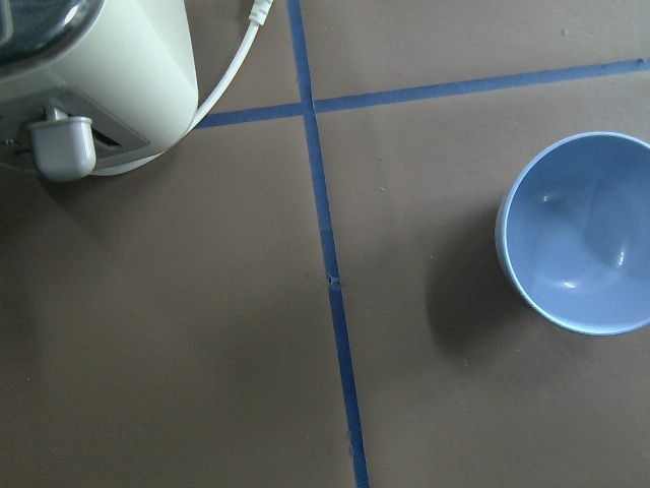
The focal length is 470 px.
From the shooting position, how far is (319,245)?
0.356 m

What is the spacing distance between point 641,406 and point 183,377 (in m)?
0.352

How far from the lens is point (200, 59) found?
0.353m

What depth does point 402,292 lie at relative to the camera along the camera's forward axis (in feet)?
1.176

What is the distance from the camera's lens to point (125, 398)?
13.76 inches

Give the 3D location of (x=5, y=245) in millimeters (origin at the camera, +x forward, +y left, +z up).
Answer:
(346, 235, 1)

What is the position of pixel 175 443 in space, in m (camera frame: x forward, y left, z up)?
(0.351, 0.112, -0.146)

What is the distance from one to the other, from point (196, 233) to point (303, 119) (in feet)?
0.384

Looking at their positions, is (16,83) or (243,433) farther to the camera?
(243,433)

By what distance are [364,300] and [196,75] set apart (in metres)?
0.210

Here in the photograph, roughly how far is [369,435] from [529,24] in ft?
1.104

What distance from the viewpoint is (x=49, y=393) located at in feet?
1.139

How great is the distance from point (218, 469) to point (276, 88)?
28.7 centimetres

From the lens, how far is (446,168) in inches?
14.17

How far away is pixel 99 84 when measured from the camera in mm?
216

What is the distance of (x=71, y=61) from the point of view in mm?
194

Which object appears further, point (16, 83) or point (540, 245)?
point (540, 245)

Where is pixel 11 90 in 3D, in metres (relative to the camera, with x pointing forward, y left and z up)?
(0.196, 0.131, 0.065)

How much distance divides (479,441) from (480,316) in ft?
0.312

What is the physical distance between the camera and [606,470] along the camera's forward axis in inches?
14.28

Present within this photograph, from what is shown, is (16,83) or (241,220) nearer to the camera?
(16,83)
